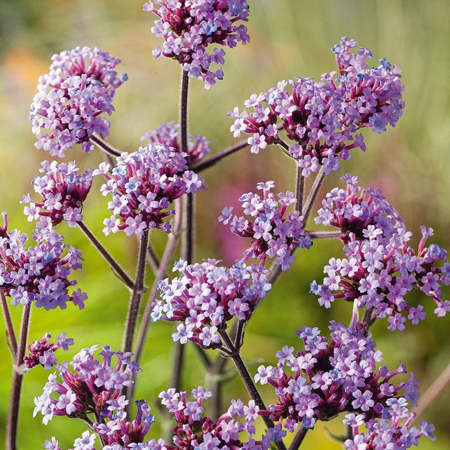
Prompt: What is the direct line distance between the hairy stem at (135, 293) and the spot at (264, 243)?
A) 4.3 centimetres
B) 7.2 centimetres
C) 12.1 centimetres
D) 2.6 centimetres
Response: A) 4.3 centimetres

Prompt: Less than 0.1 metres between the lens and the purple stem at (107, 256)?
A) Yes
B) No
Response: B) No

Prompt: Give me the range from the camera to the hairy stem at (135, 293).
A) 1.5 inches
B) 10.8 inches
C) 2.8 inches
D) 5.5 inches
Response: B) 10.8 inches

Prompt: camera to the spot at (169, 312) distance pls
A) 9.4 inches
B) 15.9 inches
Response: A) 9.4 inches

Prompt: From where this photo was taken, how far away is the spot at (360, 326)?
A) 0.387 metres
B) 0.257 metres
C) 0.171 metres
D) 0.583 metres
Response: B) 0.257 metres

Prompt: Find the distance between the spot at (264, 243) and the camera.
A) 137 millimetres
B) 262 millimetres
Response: B) 262 millimetres

